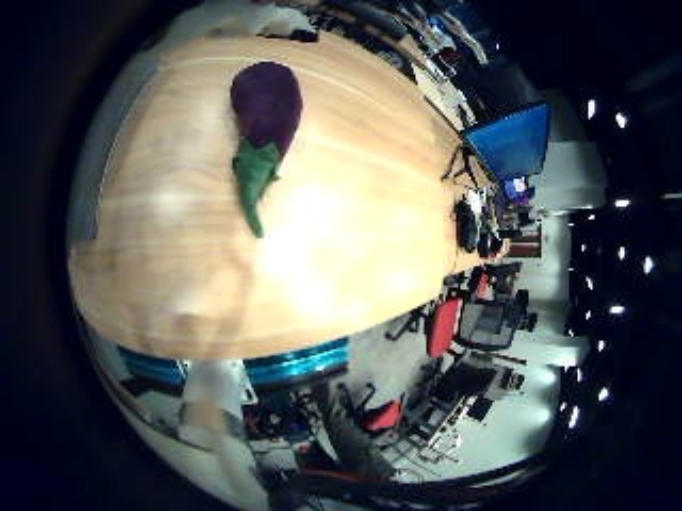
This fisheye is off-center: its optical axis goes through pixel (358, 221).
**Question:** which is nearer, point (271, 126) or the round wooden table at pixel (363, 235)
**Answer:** Point (271, 126).

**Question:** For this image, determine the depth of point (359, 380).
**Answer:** Approx. 44.3 inches.

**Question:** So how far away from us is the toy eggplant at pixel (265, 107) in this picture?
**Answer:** Approx. 4.9 inches.

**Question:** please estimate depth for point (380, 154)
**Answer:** Approx. 11.9 inches.

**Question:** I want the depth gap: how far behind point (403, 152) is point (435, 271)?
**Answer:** Approx. 2.4 inches.

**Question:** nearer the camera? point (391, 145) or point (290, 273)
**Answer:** Point (290, 273).

